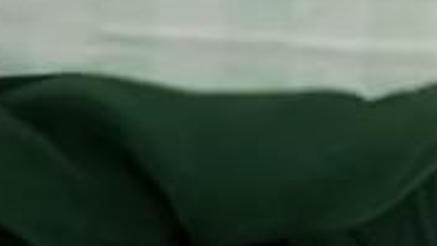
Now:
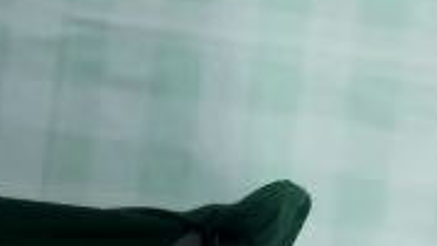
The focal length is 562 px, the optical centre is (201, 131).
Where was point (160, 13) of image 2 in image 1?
[232, 26]
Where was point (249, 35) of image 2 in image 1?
[366, 51]
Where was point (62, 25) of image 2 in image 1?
[101, 52]
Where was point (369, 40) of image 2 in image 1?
out of view
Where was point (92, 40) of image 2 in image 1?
[141, 70]
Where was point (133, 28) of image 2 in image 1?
[195, 50]
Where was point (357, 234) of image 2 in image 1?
out of view
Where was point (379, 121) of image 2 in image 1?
out of view
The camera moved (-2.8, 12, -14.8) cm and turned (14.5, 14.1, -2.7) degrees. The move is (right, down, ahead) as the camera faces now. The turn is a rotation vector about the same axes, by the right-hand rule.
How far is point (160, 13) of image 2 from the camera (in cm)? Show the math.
Same point in image 1: (232, 26)
Lens distortion: small
Corrected for the turn = (232, 26) rotated by (-14.5, -14.1, 2.7) degrees = (94, 168)
Shift in y = 168 - 13 = 155 px
Pixels from centre = 168 - 131 = 37 px
Depth = (focal length × move down - pixels from centre × move ahead) / shift = (562 × 12 - 37 × (-14.8)) / 155 = (6744 - (-547.6)) / 155 = 7291.6 / 155 = 47.0 cm
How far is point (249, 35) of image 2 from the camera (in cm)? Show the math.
Same point in image 1: (366, 51)
Lens distortion: small
Corrected for the turn = (366, 51) rotated by (-14.5, -14.1, 2.7) degrees = (222, 199)
Shift in y = 199 - 35 = 164 px
Pixels from centre = 199 - 131 = 68 px
Depth = (focal length × move down - pixels from centre × move ahead) / shift = (562 × 12 - 68 × (-14.8)) / 164 = (6744 - (-1006.4)) / 164 = 7750.4 / 164 = 47.3 cm
